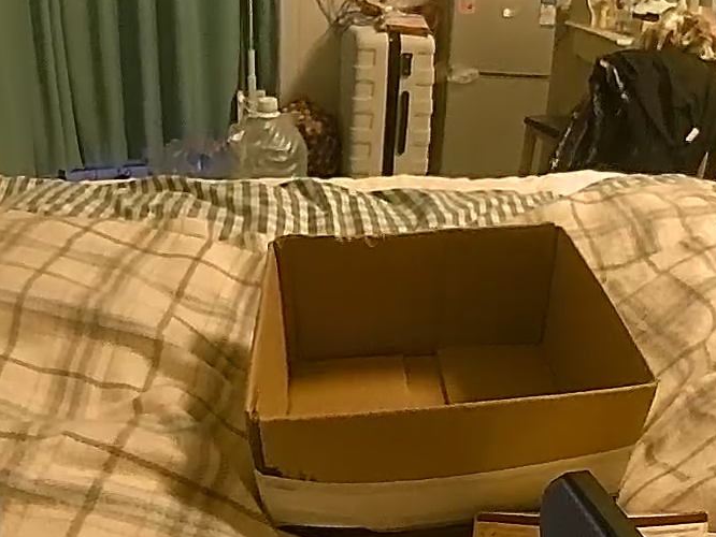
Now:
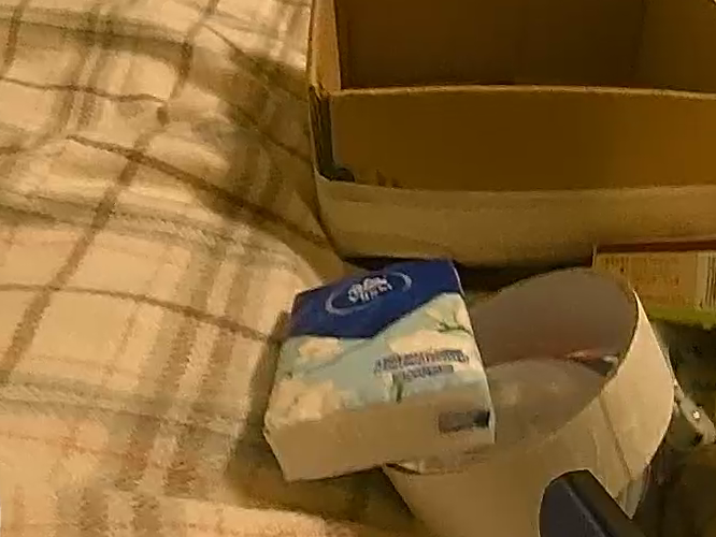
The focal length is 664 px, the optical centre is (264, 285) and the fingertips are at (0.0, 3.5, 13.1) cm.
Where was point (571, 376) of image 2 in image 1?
out of view
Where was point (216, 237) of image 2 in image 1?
[175, 520]
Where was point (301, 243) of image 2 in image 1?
[242, 519]
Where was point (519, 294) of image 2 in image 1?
out of view
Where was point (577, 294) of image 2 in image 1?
out of view
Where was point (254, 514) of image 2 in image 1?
out of view
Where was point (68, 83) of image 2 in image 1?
[61, 368]
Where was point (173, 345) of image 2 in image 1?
out of view
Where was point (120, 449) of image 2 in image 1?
out of view
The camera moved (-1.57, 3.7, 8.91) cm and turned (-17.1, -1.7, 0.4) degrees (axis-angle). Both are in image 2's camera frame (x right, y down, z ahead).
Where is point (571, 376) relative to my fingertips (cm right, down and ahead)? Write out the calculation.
Same point in image 1: out of view, so can't triangulate
Estimated depth ≈ 14.9 cm
Right of the camera ≈ 7.5 cm
Down from the camera ≈ 2.2 cm
Offset = (right, down, depth) - fingertips = (7.5, 2.2, 14.9) - (0.0, 3.5, 13.1) = (7.5, -1.3, 1.8) cm
Between the fingers? no
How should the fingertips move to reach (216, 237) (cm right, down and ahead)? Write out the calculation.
Same point in image 1: (175, 520)
Lens distortion: too large to triangulate
Estimated depth ≈ 24.2 cm
Right of the camera = (x - centre x) * depth / focal length = (216 - 264) * 24.2 / 664 = -1.7 cm
Down from the camera = (y - centre y) * depth / focal length = (237 - 285) * 24.2 / 664 = -1.7 cm
Offset = (right, down, depth) - fingertips = (-1.7, -1.7, 24.2) - (0.0, 3.5, 13.1) = (-1.7, -5.2, 11.1) cm
Between the fingers? no
